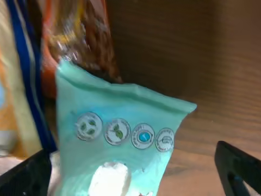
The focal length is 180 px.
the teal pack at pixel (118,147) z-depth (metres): 0.10
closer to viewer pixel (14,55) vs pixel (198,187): pixel (14,55)
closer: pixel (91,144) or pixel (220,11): pixel (91,144)
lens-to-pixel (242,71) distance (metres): 0.14
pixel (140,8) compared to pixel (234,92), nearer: pixel (140,8)
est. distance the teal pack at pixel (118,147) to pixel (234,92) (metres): 0.10
